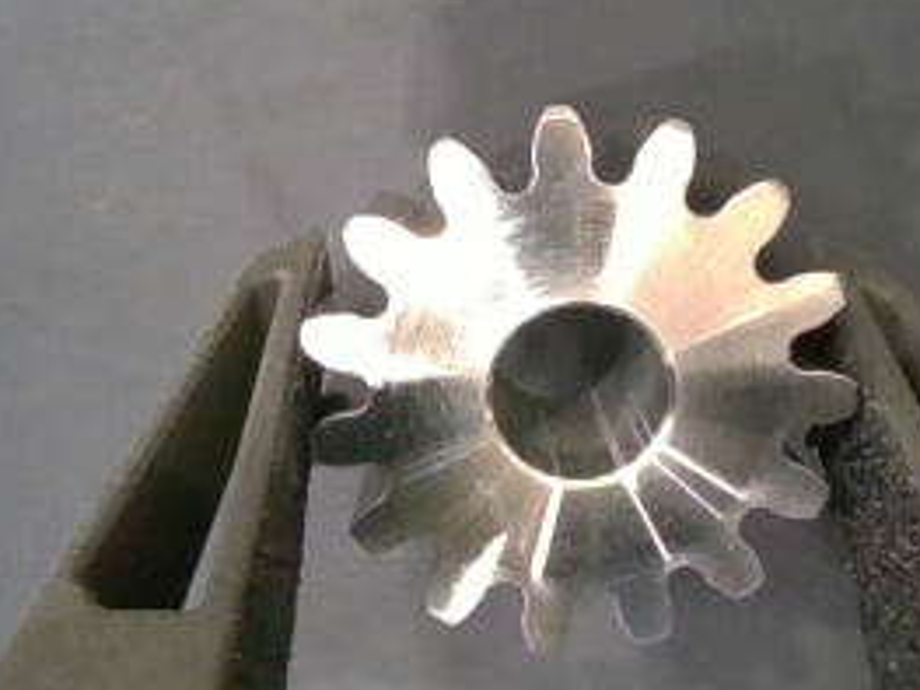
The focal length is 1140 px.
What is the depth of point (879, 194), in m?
0.142
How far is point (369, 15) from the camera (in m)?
0.146
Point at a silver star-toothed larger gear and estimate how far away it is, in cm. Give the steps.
Position in the image: (547, 492)
Opposite edges: (544, 114), (610, 593)
Size in the image = √((610 - 544)² + (593 - 114)²) = 484 px
Real size ≈ 4.4 cm
Distance = focal length × real size / size in the image = 1140 × 4.4 / 484 = 10.4 cm
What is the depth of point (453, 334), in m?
0.103
